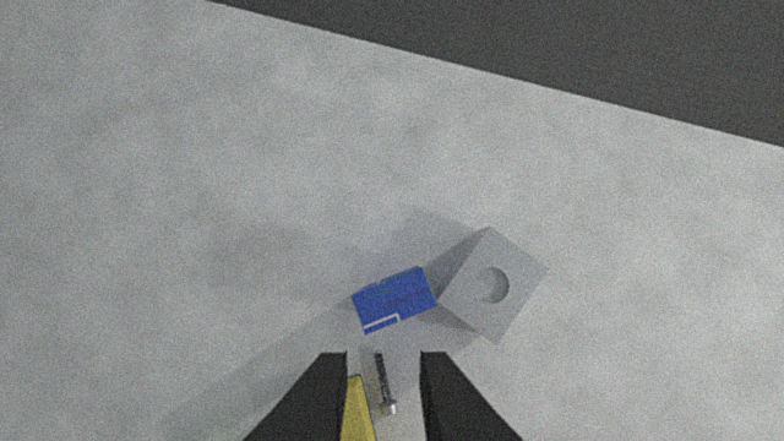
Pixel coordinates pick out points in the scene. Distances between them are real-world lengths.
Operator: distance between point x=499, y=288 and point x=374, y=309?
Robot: 0.129 m
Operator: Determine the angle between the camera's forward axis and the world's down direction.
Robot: 6 degrees
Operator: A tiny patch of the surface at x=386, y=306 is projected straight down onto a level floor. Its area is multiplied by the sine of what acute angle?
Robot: 90 degrees
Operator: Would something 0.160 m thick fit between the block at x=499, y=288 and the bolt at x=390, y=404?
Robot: no
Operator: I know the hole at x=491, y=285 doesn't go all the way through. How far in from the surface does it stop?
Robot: 0.009 m
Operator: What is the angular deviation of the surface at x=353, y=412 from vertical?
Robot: 90 degrees
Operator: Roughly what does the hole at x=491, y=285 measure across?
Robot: 0.034 m
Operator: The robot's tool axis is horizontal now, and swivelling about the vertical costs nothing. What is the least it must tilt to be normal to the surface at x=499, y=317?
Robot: 90 degrees
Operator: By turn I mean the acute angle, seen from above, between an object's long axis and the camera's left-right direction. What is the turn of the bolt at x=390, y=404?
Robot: 77 degrees
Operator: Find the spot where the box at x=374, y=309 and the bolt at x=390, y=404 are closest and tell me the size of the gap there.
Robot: 0.035 m
